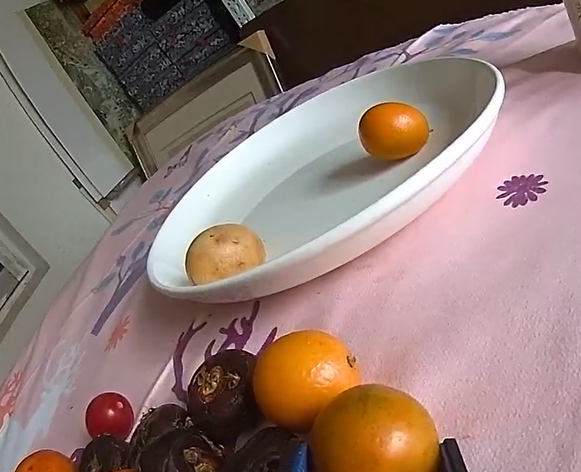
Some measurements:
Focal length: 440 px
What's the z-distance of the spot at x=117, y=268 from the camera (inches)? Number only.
18.2
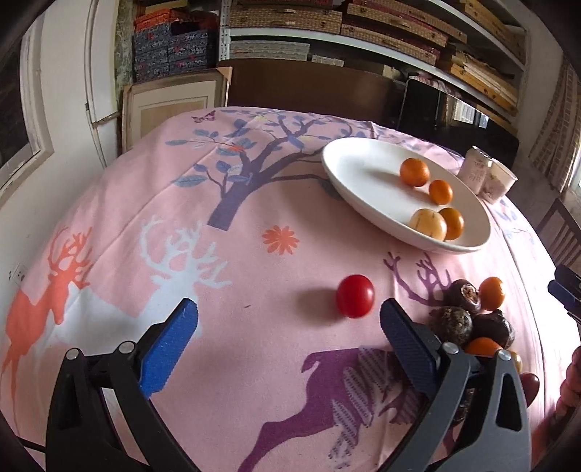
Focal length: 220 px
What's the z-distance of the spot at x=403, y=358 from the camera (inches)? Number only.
3.0
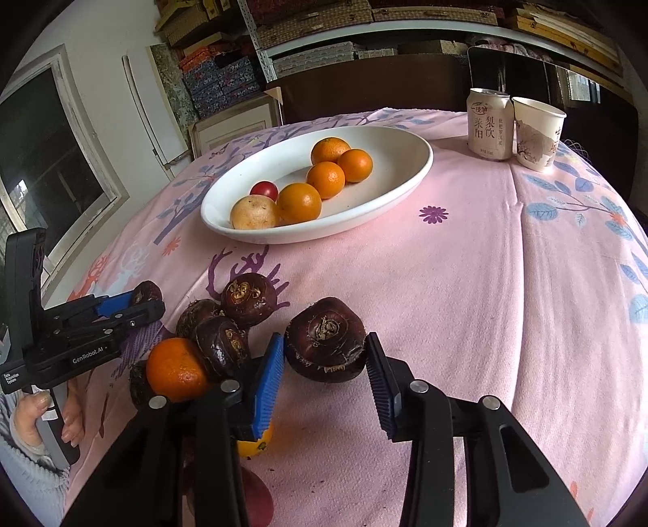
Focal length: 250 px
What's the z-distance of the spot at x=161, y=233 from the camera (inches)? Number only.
12.4
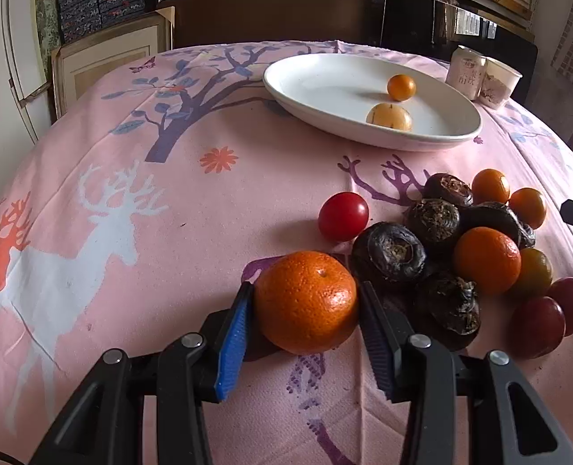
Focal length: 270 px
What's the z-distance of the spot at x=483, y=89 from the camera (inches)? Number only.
13.3
